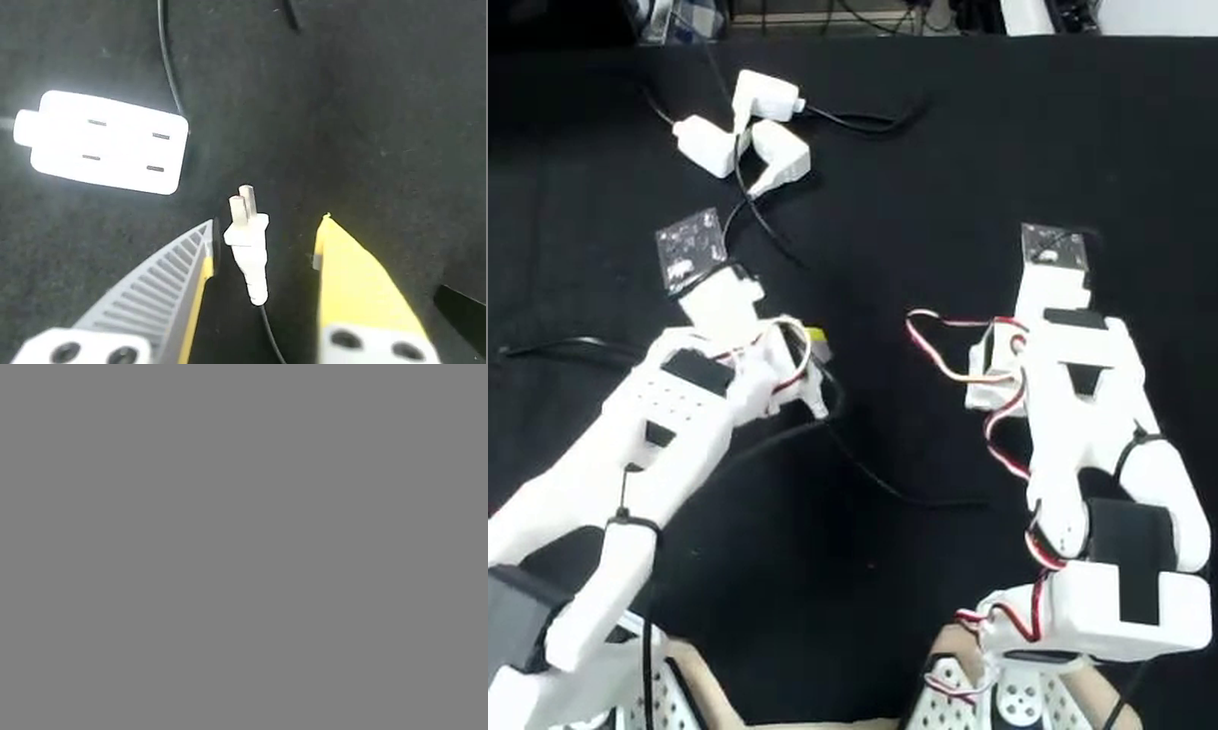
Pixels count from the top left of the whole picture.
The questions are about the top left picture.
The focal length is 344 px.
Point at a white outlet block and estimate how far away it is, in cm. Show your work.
Position in the image: (106, 152)
Endpoints: (90, 182), (107, 98)
Size in pixels = sqrt((107 - 90)^2 + (182 - 98)^2) = 86 px
True size ≈ 3.0 cm
Depth = focal length * true size / size in pixels = 344 * 3.0 / 86 = 12.0 cm
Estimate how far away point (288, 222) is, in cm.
16.6
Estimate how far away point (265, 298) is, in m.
0.16
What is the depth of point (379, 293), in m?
0.09
